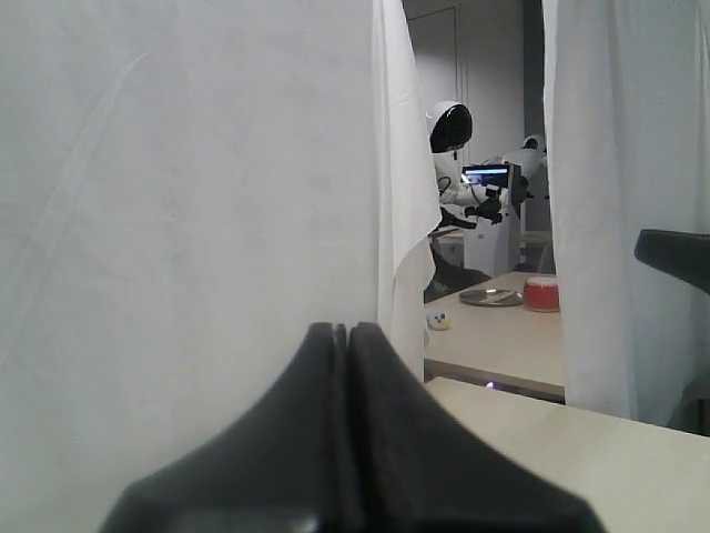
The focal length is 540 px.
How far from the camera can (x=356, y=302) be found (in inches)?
40.31

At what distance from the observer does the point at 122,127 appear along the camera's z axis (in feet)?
2.165

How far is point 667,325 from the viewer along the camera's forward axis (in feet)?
4.418

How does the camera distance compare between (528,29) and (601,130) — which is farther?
(528,29)

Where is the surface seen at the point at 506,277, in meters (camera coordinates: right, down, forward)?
(0.678, 0.155, 2.410)

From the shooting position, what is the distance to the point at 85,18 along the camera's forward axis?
624 mm

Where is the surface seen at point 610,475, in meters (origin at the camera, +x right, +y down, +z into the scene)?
(0.397, 0.359, 0.848)

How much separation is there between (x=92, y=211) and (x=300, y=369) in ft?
2.055

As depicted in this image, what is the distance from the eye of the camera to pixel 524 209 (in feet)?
10.473

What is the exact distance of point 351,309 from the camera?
101.2cm

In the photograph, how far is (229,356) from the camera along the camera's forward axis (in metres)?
0.811

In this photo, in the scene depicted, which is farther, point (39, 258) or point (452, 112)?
point (452, 112)

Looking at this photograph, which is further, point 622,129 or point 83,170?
point 622,129

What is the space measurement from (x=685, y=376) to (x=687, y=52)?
0.893 metres

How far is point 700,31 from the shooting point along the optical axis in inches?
45.52

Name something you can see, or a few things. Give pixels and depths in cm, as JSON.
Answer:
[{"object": "red bowl", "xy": [540, 292], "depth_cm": 180.1}]

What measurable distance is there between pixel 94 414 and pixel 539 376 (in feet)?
2.960

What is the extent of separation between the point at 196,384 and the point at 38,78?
0.434 meters
